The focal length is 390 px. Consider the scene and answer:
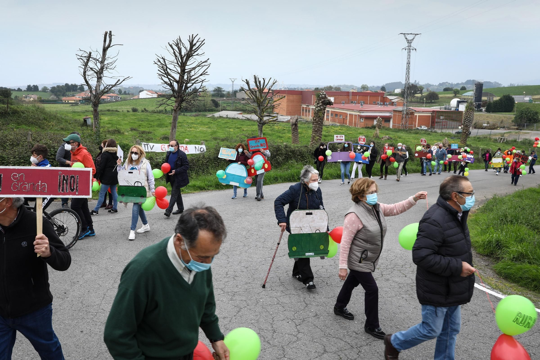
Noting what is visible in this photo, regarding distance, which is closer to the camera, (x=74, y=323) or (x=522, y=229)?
(x=74, y=323)

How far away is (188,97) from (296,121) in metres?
6.99

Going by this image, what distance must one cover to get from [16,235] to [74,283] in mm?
3307

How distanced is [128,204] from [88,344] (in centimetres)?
690

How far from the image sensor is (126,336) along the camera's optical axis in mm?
2092

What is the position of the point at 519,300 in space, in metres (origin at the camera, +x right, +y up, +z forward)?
(2.34, -1.13, 3.64)

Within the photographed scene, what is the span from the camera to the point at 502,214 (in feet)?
31.8

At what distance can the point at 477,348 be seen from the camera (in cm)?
448

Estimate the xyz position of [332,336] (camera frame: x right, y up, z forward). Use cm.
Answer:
(75, -188, 466)

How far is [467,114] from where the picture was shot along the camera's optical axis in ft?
138

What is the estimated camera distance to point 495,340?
4.71 metres

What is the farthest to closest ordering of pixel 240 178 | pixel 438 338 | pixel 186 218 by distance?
pixel 240 178, pixel 438 338, pixel 186 218

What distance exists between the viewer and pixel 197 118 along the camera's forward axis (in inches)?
2058

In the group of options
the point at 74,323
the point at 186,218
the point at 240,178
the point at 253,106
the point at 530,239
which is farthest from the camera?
the point at 253,106

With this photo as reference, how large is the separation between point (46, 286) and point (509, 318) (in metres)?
4.07

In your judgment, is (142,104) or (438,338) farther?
(142,104)

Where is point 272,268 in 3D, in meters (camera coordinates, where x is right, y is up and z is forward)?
(0.04, -1.53, 6.73)

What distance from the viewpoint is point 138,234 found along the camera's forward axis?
8.25 metres

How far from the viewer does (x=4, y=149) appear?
12180 mm

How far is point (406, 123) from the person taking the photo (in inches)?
2606

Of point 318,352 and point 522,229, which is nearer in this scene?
point 318,352

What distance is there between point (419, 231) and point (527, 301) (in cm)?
122

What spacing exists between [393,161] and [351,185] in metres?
13.8
